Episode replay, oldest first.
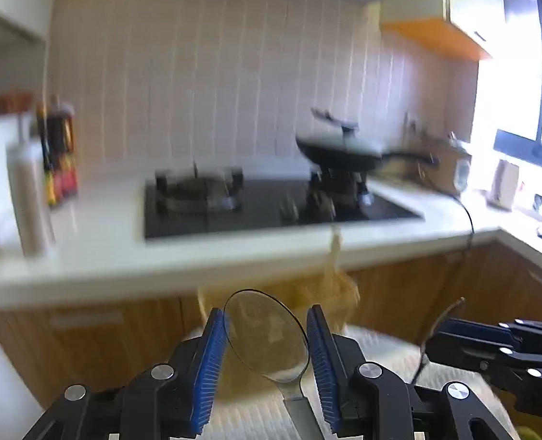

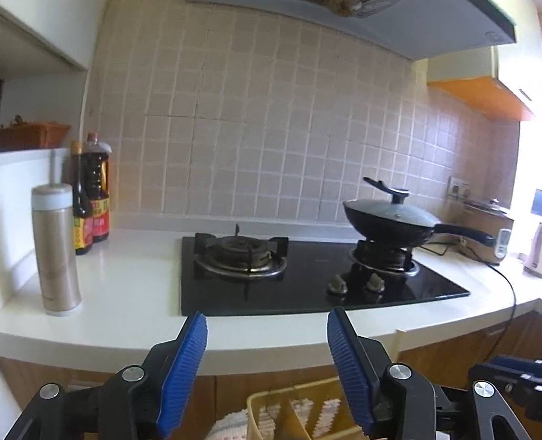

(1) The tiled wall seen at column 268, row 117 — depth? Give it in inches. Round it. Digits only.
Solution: 36
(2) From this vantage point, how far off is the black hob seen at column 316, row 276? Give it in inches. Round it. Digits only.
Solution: 27
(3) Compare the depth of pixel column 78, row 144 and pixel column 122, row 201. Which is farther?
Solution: pixel column 122, row 201
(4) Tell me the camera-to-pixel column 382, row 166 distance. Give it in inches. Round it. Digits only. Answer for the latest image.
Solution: 42
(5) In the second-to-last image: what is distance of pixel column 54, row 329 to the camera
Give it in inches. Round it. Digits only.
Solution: 15
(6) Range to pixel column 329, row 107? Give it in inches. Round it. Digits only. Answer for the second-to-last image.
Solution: 43
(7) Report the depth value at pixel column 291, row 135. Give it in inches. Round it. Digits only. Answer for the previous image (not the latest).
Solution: 42
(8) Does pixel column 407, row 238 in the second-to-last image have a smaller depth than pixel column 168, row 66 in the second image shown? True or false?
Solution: True.
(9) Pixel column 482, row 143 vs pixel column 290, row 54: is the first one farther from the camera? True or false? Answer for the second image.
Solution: True.
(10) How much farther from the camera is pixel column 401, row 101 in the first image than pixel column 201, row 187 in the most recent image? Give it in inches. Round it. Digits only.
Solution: 12
